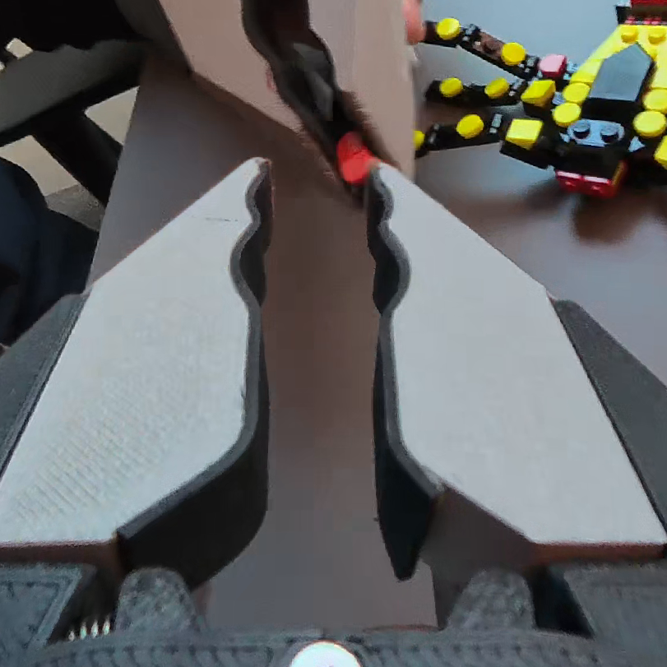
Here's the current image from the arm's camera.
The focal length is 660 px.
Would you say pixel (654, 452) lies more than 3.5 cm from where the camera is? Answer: yes
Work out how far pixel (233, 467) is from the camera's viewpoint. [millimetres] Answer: 74 mm
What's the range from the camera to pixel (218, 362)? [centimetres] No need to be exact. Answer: 9 cm
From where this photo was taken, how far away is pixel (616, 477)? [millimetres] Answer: 74 mm
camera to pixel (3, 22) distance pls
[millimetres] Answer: 389 mm
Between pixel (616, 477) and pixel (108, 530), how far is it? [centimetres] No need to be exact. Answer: 5 cm
